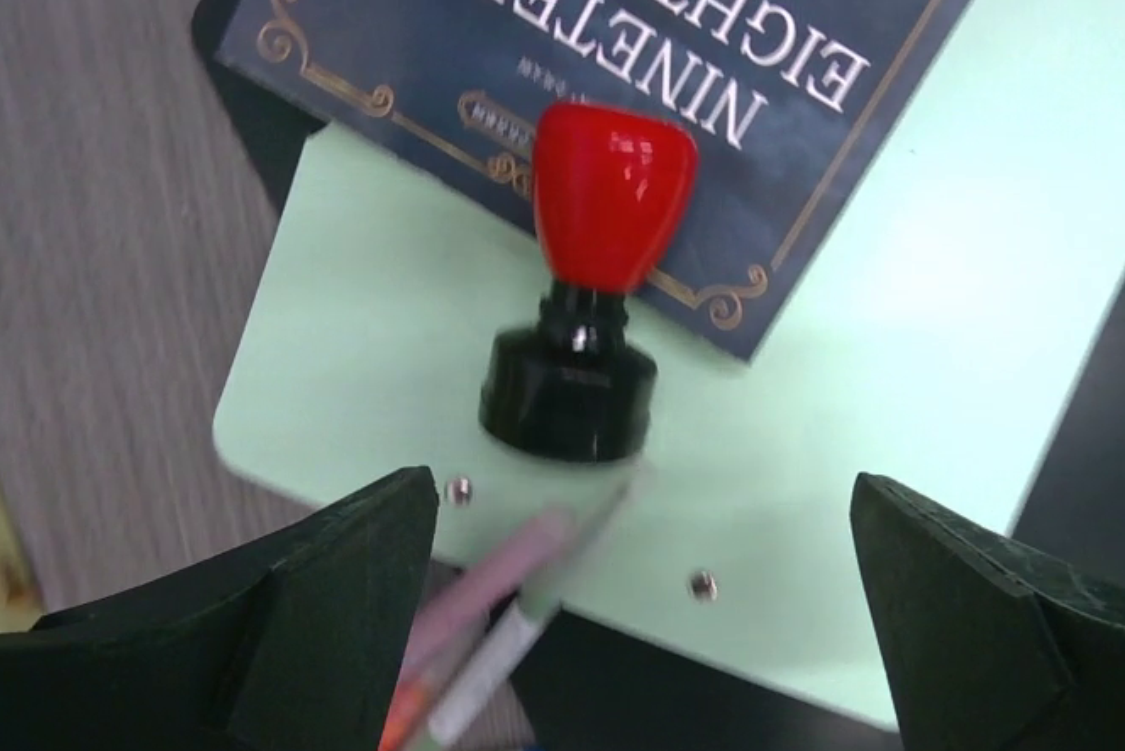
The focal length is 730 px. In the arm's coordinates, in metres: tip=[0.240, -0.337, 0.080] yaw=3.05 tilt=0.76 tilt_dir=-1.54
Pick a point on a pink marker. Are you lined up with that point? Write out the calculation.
Pink marker: pixel (546, 533)
Going straight down, the gripper lands at: (661, 443)
Gap right in the image ~ -0.030 m
Gap up in the image ~ -0.023 m
Image right, in the arm's axes = (cos(yaw), sin(yaw)) = (cos(3.05), sin(3.05)) = (-0.996, 0.091)
Image up, in the arm's axes = (-sin(yaw), cos(yaw)) = (-0.091, -0.996)
Move = gap right * image right + gap up * image up = -0.030 * (-0.996, 0.091) + (-0.023) * (-0.091, -0.996) = (0.032, 0.020) m
Target = tip + move = (0.240, -0.337) + (0.032, 0.020) = (0.272, -0.317) m
Length of the move = sqrt(0.032**2 + 0.020**2) = 0.038 m
Lined up (within 0.02 m)? 0.038 >= 0.02, so no
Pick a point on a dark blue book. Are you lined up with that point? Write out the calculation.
Dark blue book: pixel (786, 70)
Going straight down, the gripper lands at: (661, 443)
Gap right in the image ~ 0.031 m
Gap up in the image ~ 0.093 m
Image right, in the arm's axes = (cos(yaw), sin(yaw)) = (cos(3.05), sin(3.05)) = (-0.996, 0.091)
Image up, in the arm's axes = (-sin(yaw), cos(yaw)) = (-0.091, -0.996)
Move = gap right * image right + gap up * image up = 0.031 * (-0.996, 0.091) + 0.093 * (-0.091, -0.996) = (-0.039, -0.090) m
Target = tip + move = (0.240, -0.337) + (-0.039, -0.090) = (0.201, -0.427) m
Length of the move = sqrt((-0.039)**2 + (-0.090)**2) = 0.098 m
Lined up (within 0.02 m)? 0.098 >= 0.02, so no
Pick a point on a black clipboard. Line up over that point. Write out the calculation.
Black clipboard: pixel (661, 731)
Going straight down, the gripper lands at: (661, 443)
Gap right in the image ~ 0.000 m
Gap up in the image ~ -0.088 m
Image right, in the arm's axes = (cos(yaw), sin(yaw)) = (cos(3.05), sin(3.05)) = (-0.996, 0.091)
Image up, in the arm's axes = (-sin(yaw), cos(yaw)) = (-0.091, -0.996)
Move = gap right * image right + gap up * image up = 0.000 * (-0.996, 0.091) + (-0.088) * (-0.091, -0.996) = (0.008, 0.088) m
Target = tip + move = (0.240, -0.337) + (0.008, 0.088) = (0.248, -0.249) m
Length of the move = sqrt(0.008**2 + 0.088**2) = 0.088 m
Already lined up (within 0.02 m)? 0.088 >= 0.02, so no
